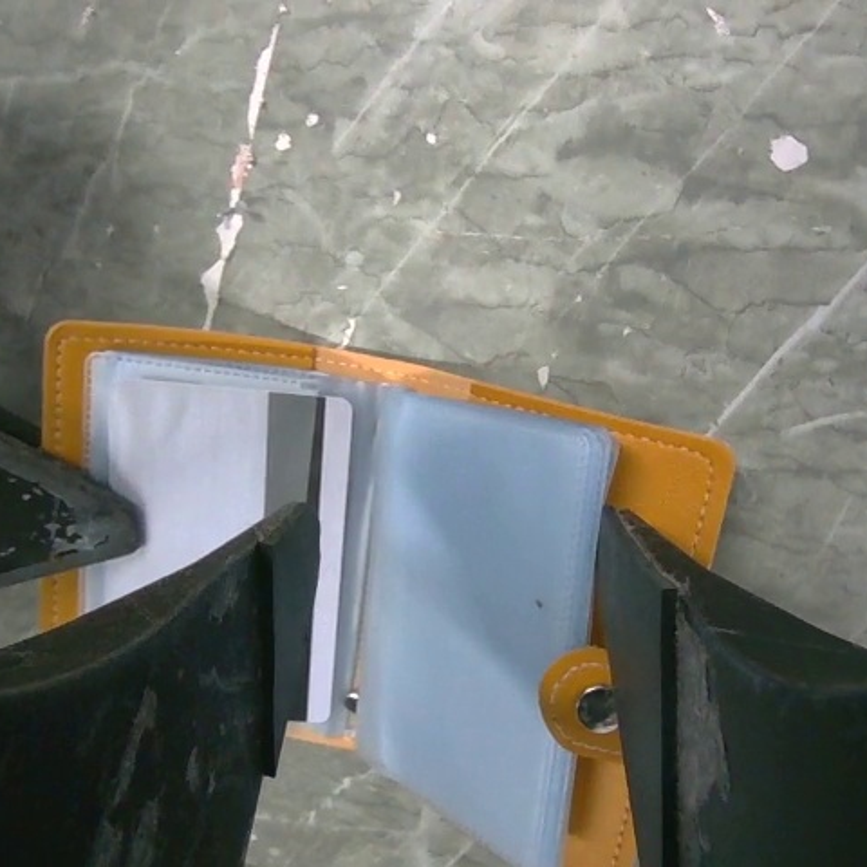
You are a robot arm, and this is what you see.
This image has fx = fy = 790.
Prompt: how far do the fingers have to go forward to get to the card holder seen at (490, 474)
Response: 0.7 inches

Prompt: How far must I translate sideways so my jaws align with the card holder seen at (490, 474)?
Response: Right by 0.3 inches

